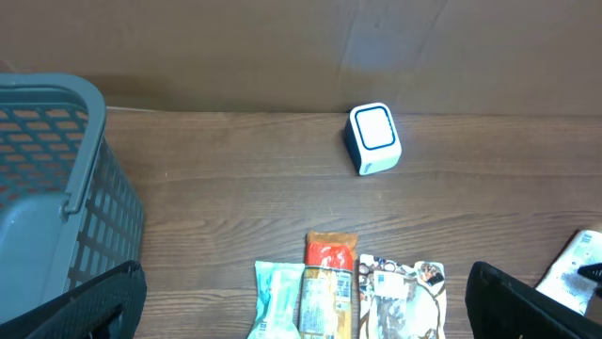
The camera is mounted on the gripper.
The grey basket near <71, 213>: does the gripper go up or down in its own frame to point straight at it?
down

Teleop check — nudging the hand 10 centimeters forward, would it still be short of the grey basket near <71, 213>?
yes

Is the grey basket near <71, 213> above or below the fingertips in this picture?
above

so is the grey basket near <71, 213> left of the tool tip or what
yes

